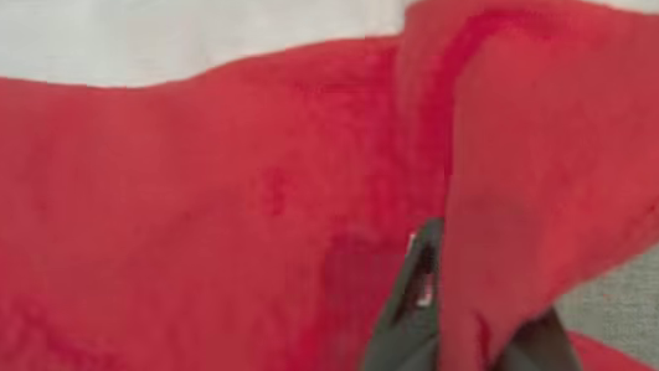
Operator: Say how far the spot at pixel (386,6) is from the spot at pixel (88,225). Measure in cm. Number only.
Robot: 10.1
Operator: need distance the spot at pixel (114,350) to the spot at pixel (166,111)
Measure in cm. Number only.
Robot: 6.5
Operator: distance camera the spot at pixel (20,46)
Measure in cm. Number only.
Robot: 18.5
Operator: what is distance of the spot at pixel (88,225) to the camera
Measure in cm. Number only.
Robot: 17.4
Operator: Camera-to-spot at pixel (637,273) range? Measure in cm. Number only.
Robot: 16.7
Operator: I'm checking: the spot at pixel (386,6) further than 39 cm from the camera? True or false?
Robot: False
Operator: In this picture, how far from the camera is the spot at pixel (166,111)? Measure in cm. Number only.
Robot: 18.1
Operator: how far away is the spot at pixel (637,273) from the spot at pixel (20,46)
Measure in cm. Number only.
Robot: 18.6
